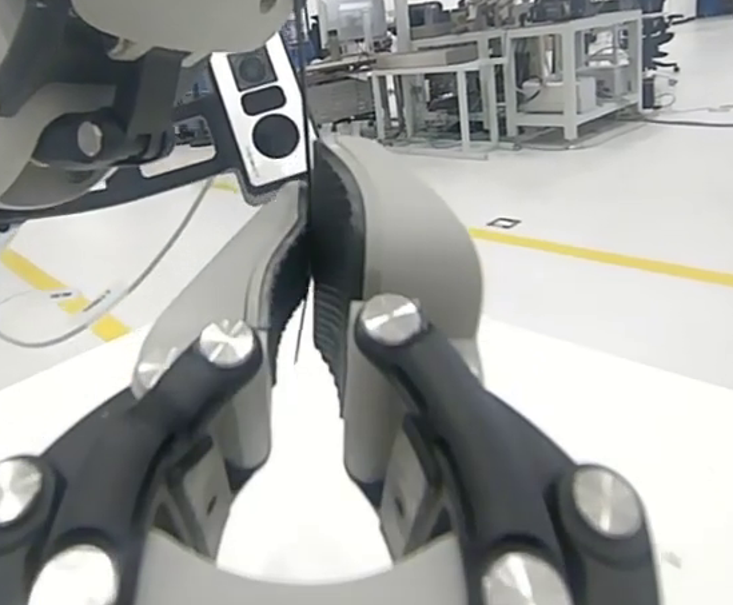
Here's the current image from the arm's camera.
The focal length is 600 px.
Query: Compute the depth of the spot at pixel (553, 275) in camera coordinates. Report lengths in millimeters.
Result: About 2248 mm.
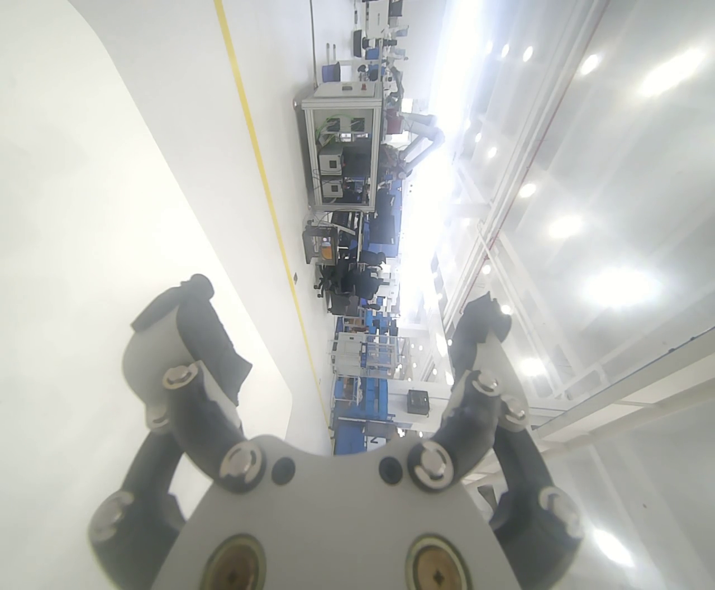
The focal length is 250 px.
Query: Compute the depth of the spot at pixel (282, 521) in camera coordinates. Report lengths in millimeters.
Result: About 52 mm.
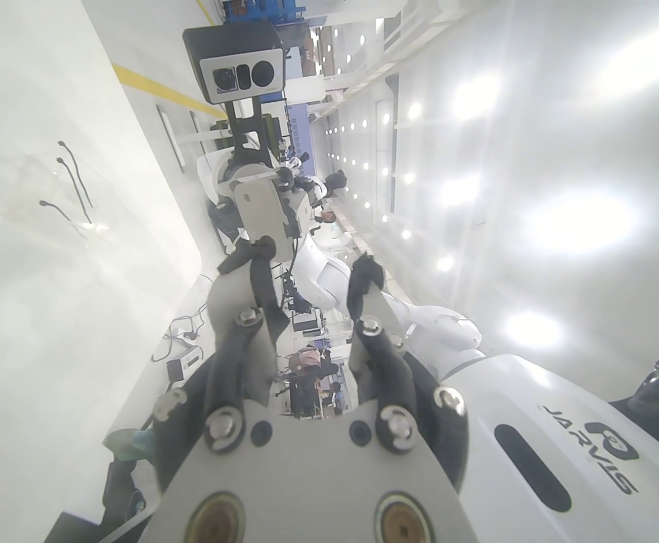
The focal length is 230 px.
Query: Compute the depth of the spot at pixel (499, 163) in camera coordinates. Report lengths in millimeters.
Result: About 3456 mm.
